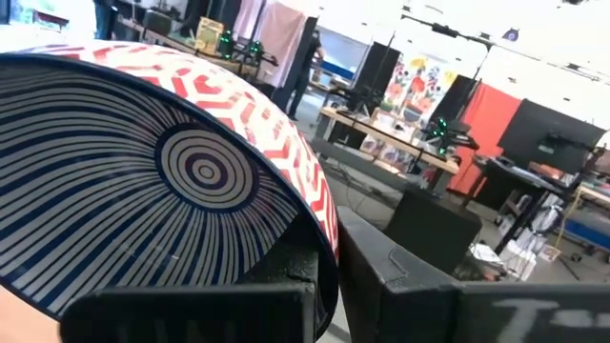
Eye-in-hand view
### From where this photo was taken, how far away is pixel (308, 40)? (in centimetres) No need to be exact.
456 centimetres

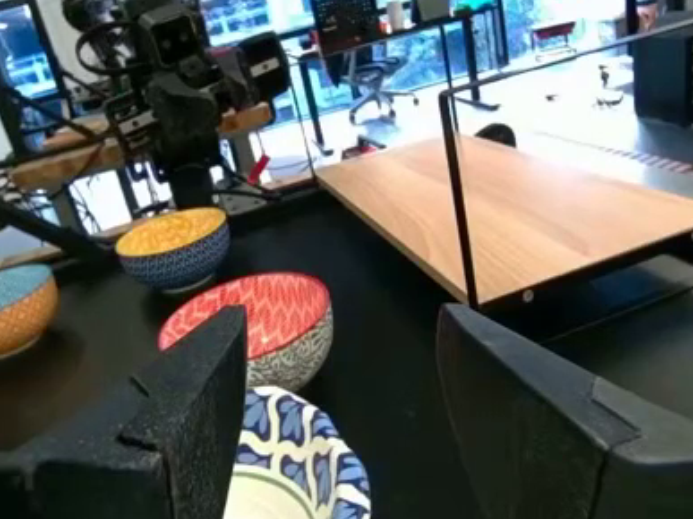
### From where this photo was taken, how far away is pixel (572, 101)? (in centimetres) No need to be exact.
420 centimetres

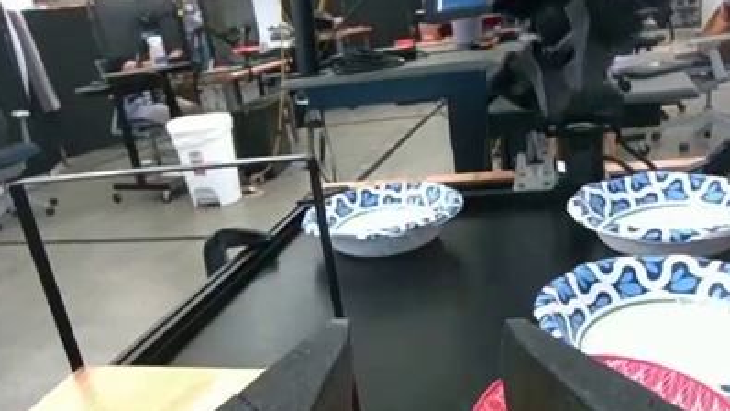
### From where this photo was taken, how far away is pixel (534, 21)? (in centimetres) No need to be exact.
53 centimetres

